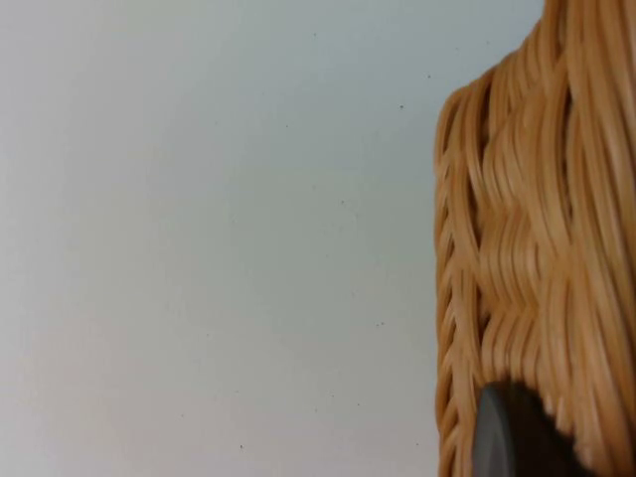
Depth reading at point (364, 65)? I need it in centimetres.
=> 31.7
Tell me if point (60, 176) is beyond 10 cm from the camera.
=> Yes.
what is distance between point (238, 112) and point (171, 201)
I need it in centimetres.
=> 5.5
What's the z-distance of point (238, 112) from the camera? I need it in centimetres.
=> 29.7
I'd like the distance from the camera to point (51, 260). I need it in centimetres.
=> 26.6
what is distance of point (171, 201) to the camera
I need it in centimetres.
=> 28.3
